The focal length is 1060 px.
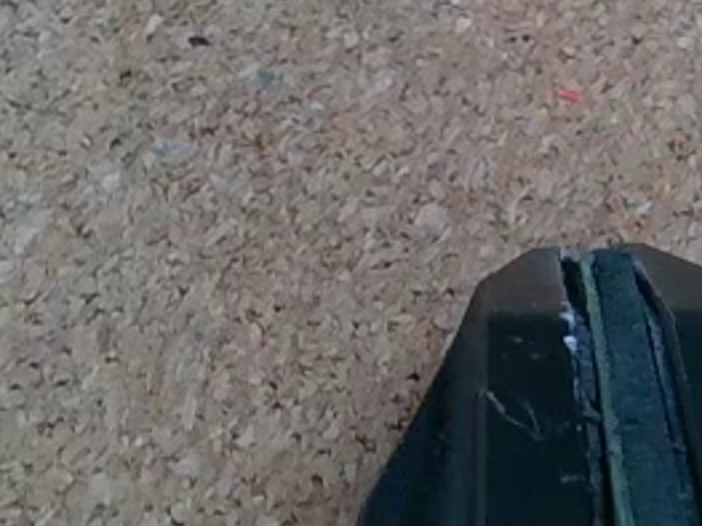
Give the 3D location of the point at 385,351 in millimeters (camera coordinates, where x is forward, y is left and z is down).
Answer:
(106, -4, 9)

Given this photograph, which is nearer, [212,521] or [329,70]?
[212,521]

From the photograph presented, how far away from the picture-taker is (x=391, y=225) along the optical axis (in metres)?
0.11

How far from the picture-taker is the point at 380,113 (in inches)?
4.66

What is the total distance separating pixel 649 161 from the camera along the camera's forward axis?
0.367 ft

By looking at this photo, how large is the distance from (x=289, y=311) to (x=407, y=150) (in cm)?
2.2

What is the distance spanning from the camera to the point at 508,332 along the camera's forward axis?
0.253 feet

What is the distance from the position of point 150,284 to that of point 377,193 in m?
0.03

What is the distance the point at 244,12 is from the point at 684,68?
0.05 meters

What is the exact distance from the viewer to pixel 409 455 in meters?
0.07

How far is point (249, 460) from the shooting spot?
4.02 inches

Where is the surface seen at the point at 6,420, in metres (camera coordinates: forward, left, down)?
(0.107, 0.033, 0.015)

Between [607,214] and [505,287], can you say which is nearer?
[505,287]

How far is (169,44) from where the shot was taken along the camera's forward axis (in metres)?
0.12

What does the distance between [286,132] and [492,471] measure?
0.06 meters

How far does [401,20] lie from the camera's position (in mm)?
124

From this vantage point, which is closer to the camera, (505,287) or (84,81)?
(505,287)

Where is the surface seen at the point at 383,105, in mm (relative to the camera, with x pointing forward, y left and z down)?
(119, -4, -18)

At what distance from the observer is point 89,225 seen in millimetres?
116

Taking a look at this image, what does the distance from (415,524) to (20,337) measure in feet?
0.19
